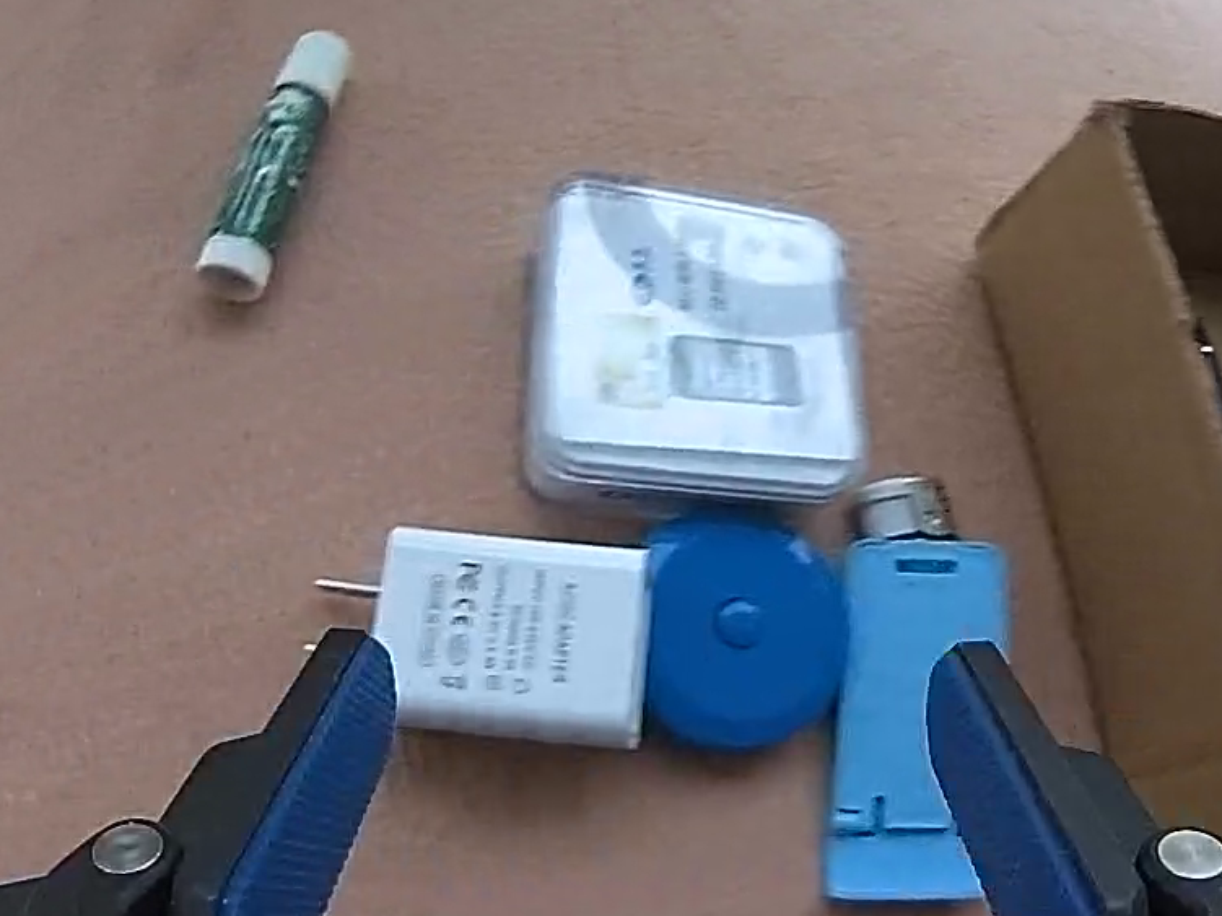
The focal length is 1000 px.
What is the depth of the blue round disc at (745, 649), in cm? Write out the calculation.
Real size ≈ 4.7 cm
Edge pixels: (743, 751), (749, 521)
Apparent size = √((749 − 743)² + (751 − 521)²) = 230 px
Distance = focal length × real size ÷ apparent size = 1000 × 4.7 ÷ 230 = 20.4 cm
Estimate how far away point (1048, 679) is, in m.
0.222
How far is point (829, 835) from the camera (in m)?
0.191
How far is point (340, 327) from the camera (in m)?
0.210
